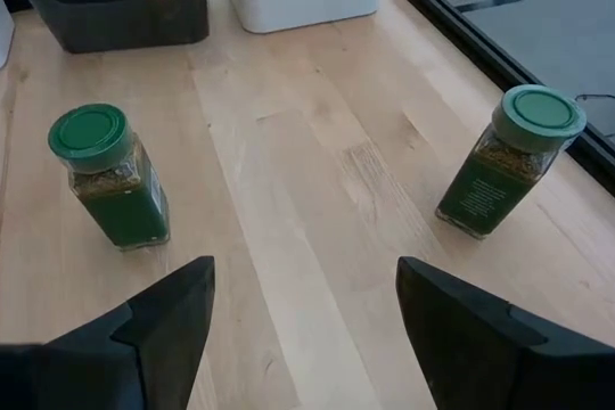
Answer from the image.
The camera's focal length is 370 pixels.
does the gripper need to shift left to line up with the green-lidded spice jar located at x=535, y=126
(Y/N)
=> N
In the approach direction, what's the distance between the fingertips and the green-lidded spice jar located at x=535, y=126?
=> roughly 10.9 centimeters
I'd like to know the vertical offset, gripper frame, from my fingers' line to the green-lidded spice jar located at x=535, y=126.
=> up: 2.6 centimeters
